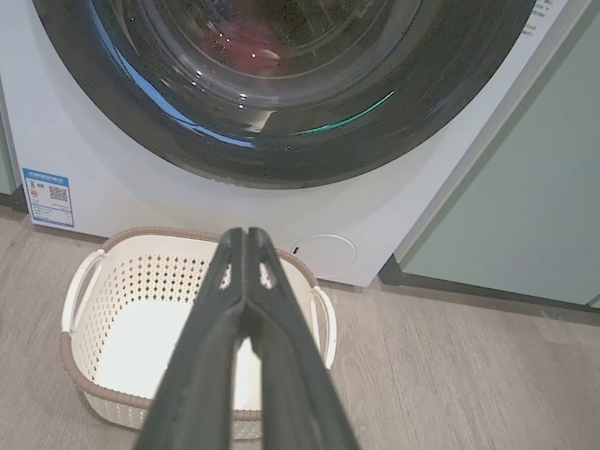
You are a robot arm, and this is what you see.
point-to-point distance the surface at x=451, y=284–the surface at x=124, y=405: 0.61m.
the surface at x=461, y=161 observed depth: 0.57m.
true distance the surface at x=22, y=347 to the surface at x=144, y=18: 0.47m.
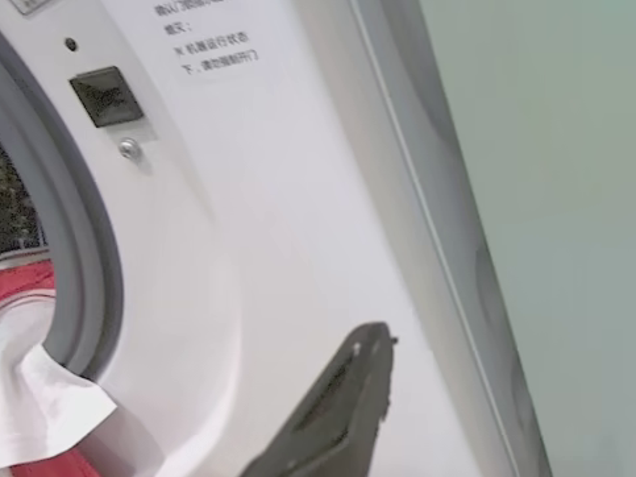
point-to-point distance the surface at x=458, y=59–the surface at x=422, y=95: 0.04m.
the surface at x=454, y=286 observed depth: 0.30m.
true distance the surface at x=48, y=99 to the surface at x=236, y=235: 0.10m.
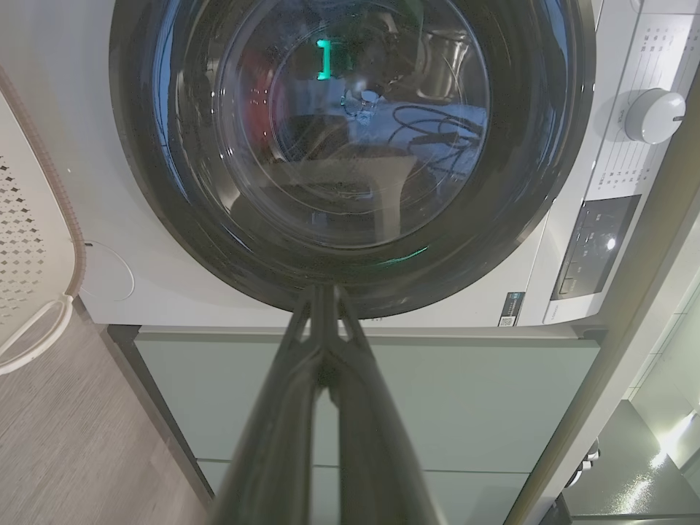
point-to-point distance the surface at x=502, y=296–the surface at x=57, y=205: 0.59m.
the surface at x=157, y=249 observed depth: 0.51m.
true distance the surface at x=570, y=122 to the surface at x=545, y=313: 0.29m.
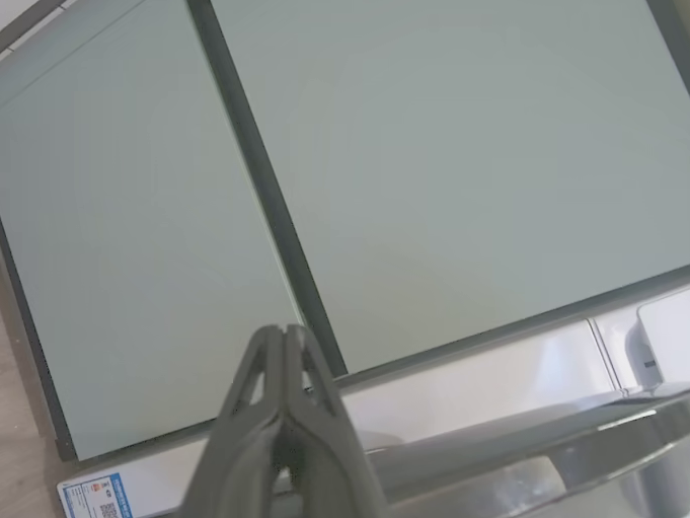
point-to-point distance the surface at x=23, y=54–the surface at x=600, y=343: 0.80m.
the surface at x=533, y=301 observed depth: 0.48m.
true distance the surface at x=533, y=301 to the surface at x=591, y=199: 0.10m.
